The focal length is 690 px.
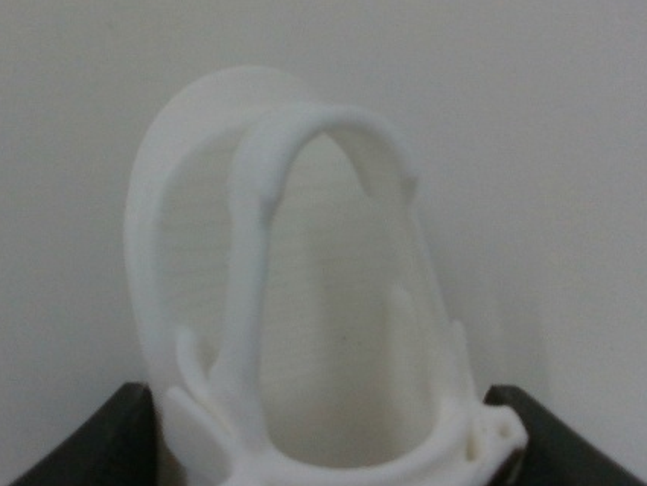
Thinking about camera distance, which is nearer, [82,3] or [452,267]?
[82,3]

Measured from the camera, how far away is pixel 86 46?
11.9 cm

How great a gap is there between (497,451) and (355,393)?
4.0cm

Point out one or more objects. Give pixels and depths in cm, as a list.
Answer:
- shoe (300, 281): 13.7 cm

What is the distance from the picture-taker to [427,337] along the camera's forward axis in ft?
0.470

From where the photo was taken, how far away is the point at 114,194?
12.1 centimetres

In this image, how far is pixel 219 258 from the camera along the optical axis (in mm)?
129

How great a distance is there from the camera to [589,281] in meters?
0.153

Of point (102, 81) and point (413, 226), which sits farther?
point (413, 226)

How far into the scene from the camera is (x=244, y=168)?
0.128 meters

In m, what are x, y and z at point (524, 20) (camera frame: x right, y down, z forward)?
(0.042, -0.046, 0.148)

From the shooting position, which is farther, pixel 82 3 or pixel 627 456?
pixel 627 456

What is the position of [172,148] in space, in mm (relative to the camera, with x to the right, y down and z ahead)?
(-28, -18, 127)

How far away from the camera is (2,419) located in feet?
0.375

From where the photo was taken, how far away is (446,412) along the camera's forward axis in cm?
13.7

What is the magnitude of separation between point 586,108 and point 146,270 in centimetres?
9.9

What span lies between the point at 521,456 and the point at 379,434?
4.5cm

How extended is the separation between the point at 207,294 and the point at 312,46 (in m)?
0.051
